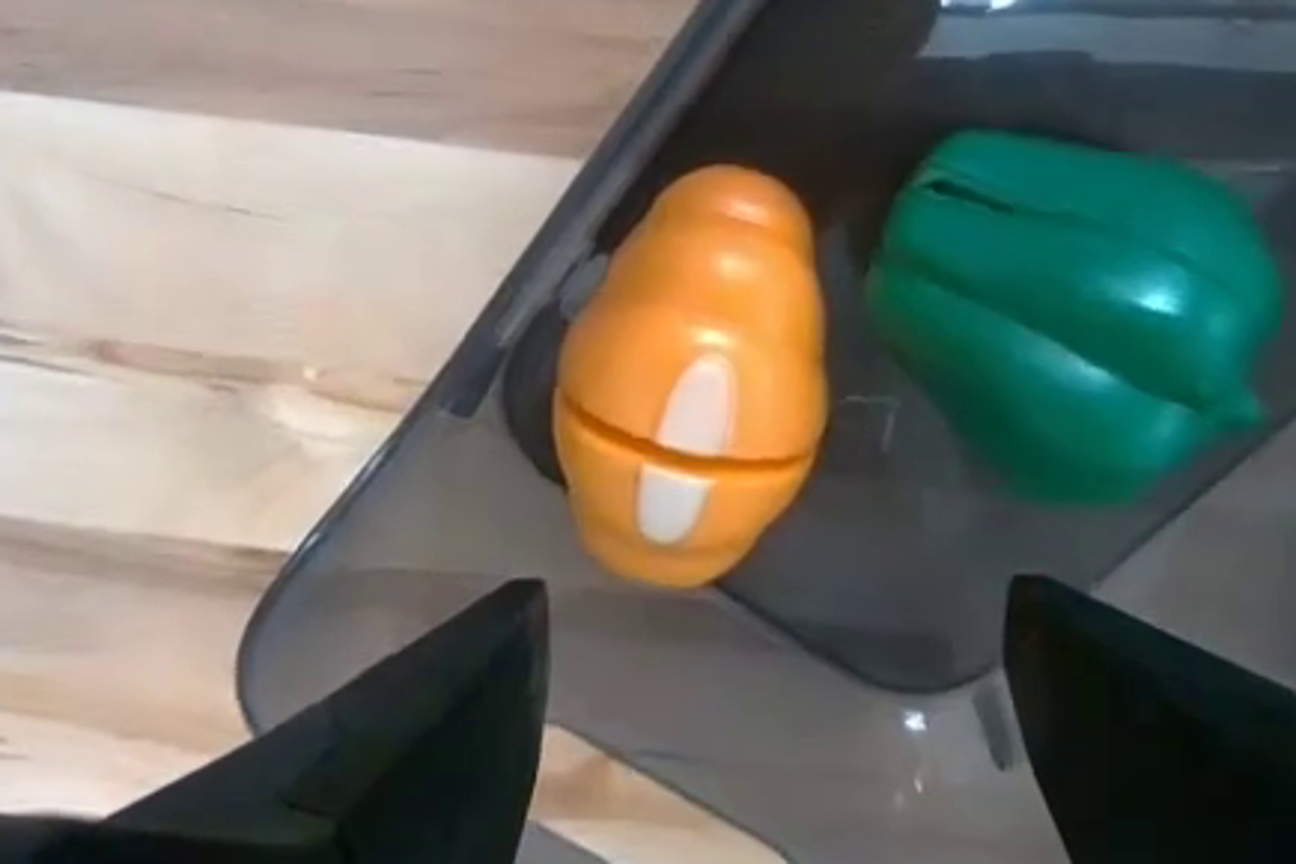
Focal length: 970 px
To get to the spot where the green pepper at x=1074, y=308 is, the tupperware at x=412, y=522 should go, by the camera's axes, 0.11 meters right, 0.03 meters up and 0.07 meters back.
Measured against the tupperware, the orange fruit at x=686, y=376 falls to the right in the image.
Vertical direction in the photo, the orange fruit at x=686, y=376 to the tupperware: down.
